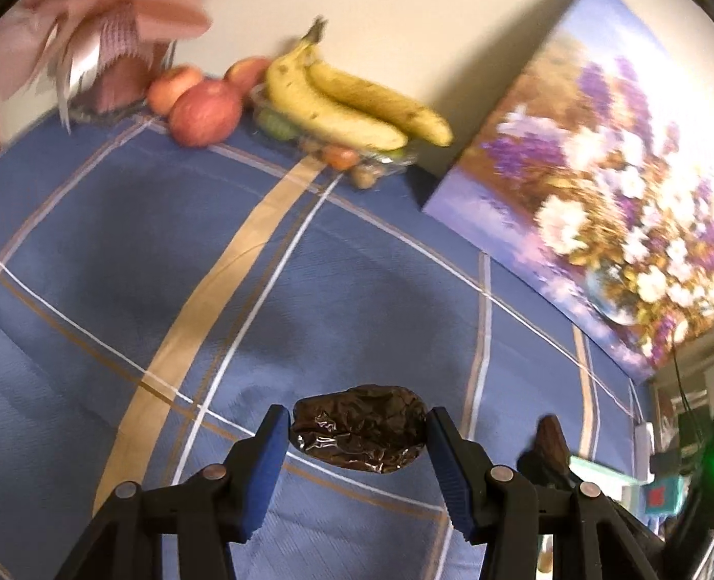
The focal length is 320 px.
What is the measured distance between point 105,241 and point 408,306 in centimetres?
26.4

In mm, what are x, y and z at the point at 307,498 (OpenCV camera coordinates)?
(-31, 128, 161)

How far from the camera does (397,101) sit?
0.950 ft

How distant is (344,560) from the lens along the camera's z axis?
0.15 meters

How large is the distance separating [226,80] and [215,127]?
108 millimetres

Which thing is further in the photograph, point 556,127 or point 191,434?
point 556,127

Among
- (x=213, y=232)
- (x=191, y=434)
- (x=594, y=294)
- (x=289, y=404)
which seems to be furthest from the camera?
(x=594, y=294)

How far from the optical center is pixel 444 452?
8.1 centimetres

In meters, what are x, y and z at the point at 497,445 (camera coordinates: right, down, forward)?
(0.128, 0.136, 0.236)

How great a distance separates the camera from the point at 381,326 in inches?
9.80

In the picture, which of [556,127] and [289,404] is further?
[556,127]

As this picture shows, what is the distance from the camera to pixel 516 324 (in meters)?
0.33

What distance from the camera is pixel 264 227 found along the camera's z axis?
0.829ft

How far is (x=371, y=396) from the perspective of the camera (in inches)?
4.45

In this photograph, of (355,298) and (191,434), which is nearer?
(191,434)

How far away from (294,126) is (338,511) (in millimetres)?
342

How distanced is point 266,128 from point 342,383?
0.28 m

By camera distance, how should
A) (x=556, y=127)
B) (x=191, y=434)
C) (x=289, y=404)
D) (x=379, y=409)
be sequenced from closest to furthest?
(x=379, y=409)
(x=191, y=434)
(x=289, y=404)
(x=556, y=127)

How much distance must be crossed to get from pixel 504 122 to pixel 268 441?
34.5 centimetres

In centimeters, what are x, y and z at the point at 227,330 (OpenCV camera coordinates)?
(-8.7, 2.6, 19.7)

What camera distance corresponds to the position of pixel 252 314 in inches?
8.27

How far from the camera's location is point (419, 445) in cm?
10.7

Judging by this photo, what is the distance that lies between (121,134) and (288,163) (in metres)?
0.20
